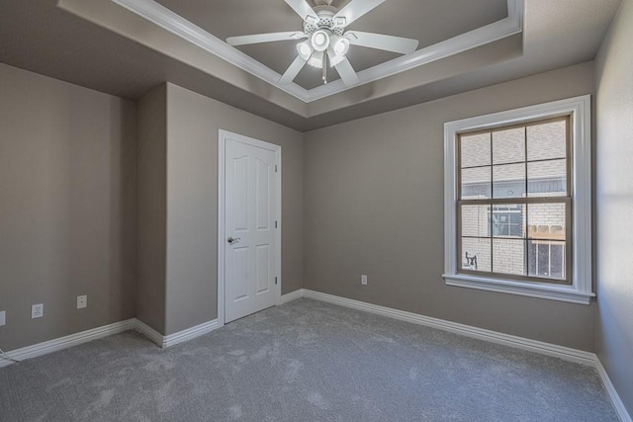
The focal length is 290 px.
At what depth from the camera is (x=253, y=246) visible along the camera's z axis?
11.4 ft

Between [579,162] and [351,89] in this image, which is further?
[351,89]

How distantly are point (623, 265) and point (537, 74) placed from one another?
1.71 metres

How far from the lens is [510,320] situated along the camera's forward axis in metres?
2.59

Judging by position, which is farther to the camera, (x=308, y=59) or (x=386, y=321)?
(x=386, y=321)

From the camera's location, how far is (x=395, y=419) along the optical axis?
1.71m

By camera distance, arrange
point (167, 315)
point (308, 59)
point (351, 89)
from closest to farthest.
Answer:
point (308, 59) < point (167, 315) < point (351, 89)

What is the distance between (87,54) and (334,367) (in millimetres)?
3060

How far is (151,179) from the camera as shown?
2.80 metres

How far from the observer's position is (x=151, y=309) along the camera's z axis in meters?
2.77

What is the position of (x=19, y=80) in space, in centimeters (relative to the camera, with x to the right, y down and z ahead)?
(-242, -106, 233)

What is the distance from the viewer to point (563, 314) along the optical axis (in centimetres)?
237

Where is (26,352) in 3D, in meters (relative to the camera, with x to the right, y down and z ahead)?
(-2.38, 1.16, 2.35)

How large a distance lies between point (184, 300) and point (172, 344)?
0.38 meters

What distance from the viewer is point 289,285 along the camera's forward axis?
395 cm

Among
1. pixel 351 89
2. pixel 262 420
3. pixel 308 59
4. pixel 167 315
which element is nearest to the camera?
pixel 262 420

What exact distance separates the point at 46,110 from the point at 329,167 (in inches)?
114

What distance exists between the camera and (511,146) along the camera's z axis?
2676 millimetres

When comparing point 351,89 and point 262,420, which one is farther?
point 351,89

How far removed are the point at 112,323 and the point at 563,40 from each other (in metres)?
4.49

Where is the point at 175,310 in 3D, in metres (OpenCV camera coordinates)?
(-1.32, 0.93, 2.68)

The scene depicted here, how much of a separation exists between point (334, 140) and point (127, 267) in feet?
9.26

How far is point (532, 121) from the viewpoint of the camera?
8.36 feet
